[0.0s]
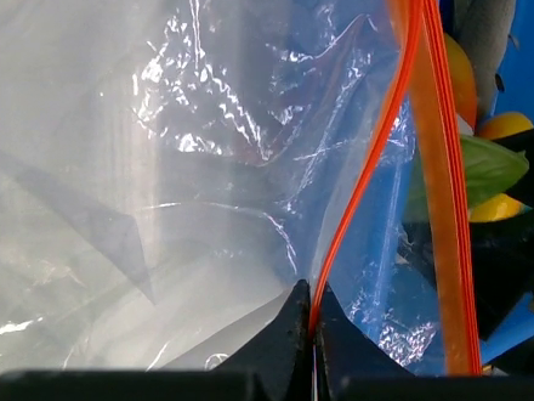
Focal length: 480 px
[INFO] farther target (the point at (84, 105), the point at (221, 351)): the point at (221, 351)
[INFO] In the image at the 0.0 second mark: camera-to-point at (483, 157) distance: 0.227 m
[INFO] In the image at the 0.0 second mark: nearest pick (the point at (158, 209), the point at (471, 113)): the point at (158, 209)
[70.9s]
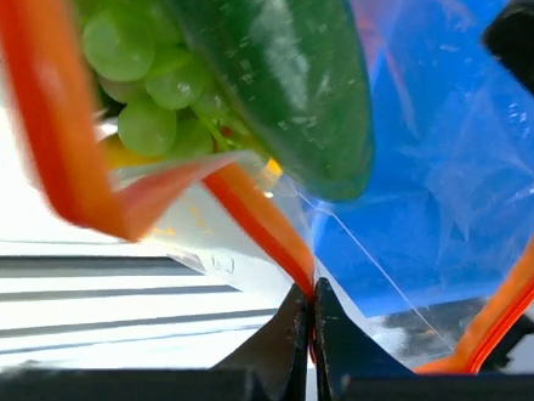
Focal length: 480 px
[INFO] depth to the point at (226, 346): 0.443 m
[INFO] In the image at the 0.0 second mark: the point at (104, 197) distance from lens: 0.255 m
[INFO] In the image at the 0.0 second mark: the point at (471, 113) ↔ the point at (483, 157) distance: 0.101 m
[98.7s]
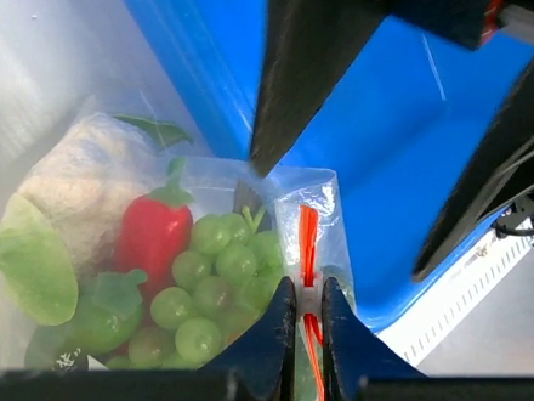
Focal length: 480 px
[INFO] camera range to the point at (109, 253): 0.226 m
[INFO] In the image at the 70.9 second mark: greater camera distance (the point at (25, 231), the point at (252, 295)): the point at (252, 295)
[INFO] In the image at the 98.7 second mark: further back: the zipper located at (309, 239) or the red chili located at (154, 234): the red chili
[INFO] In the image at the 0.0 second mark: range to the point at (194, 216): 0.283 m
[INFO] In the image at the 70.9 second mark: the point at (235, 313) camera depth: 0.431 m
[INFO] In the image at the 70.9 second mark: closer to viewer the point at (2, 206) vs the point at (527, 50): the point at (527, 50)
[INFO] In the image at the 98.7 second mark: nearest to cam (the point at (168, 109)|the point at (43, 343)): the point at (43, 343)
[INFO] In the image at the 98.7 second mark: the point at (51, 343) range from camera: 0.200 m
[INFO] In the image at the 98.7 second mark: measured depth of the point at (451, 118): 0.464 m
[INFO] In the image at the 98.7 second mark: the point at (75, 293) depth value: 0.207 m
